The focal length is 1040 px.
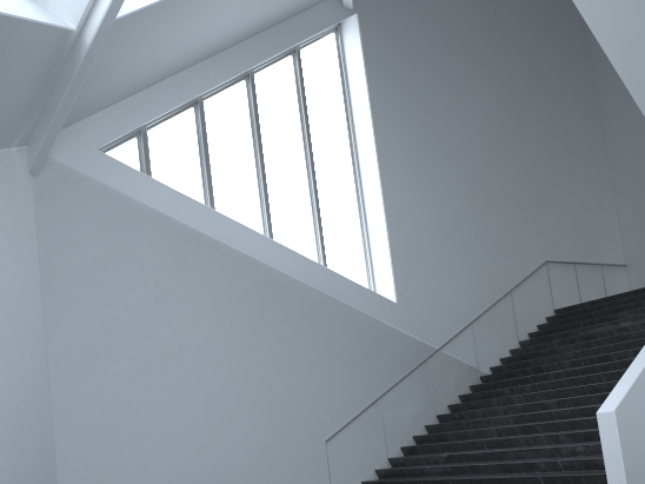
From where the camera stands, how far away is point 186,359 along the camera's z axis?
641 inches

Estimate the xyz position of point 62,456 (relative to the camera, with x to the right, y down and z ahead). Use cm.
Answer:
(-365, 302, 1440)

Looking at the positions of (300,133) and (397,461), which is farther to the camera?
(300,133)

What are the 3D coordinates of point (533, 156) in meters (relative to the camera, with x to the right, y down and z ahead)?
(4.82, -1.96, 24.39)

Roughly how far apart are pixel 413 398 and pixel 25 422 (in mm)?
8544

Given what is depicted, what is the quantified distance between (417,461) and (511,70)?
409 inches

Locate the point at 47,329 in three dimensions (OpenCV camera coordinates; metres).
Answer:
(-3.93, 1.24, 14.68)

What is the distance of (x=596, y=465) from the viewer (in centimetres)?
1380

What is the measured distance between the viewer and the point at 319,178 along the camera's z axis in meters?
20.2

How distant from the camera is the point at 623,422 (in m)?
12.2

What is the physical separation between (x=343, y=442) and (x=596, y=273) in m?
9.61

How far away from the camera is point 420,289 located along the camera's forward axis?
811 inches

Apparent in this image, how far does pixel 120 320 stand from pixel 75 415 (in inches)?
64.5

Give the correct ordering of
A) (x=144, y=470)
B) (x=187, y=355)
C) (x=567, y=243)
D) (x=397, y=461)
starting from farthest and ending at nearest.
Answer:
(x=567, y=243), (x=397, y=461), (x=187, y=355), (x=144, y=470)

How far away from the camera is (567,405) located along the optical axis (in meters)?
16.9

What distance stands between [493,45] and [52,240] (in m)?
12.8

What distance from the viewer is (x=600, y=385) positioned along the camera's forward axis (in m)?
16.7

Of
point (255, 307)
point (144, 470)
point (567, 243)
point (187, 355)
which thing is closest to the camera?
point (144, 470)

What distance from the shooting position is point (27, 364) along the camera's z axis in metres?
13.7

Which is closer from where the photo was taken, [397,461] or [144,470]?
[144,470]

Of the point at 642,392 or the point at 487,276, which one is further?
the point at 487,276

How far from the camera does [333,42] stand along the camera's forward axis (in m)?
21.3

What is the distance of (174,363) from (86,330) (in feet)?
5.36
